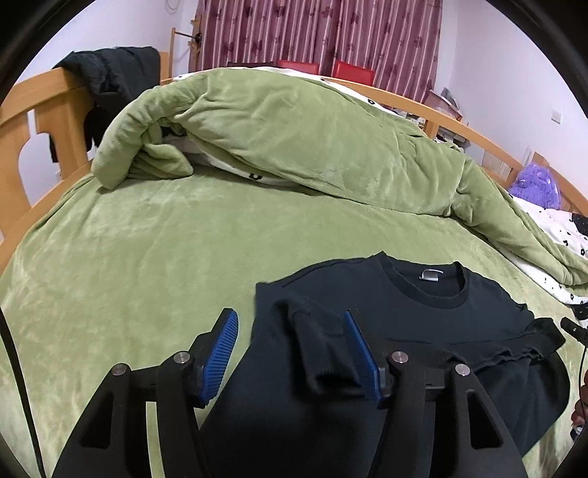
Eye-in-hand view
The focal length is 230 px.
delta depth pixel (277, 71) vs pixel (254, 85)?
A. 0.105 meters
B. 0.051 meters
A. 0.105 meters
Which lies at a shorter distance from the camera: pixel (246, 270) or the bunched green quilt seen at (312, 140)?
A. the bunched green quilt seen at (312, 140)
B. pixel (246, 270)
B. pixel (246, 270)
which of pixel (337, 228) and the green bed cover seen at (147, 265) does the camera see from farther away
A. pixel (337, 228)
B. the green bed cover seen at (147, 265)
A. pixel (337, 228)
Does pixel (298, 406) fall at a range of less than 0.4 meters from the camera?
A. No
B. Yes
B. Yes
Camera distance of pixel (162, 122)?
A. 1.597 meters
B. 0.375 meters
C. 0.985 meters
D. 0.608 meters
B. 0.375 meters
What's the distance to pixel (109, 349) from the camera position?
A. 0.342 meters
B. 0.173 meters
B. 0.173 meters
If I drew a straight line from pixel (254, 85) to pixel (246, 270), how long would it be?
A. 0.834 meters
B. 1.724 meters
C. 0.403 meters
C. 0.403 meters
